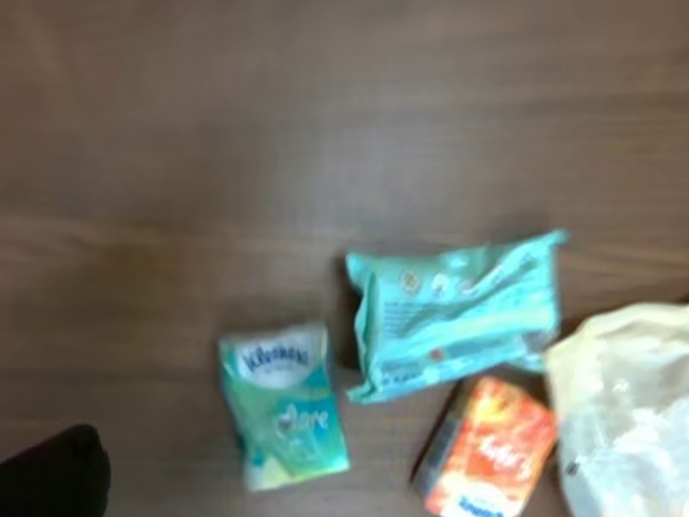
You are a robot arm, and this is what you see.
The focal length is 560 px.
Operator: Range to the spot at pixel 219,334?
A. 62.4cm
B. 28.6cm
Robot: B
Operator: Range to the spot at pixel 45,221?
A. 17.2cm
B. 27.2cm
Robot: B
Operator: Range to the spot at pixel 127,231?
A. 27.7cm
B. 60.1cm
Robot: A
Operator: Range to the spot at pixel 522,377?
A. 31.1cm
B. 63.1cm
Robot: A
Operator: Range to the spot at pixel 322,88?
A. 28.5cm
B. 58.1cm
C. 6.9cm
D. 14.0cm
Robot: A
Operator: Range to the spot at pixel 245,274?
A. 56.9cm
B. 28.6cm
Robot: B
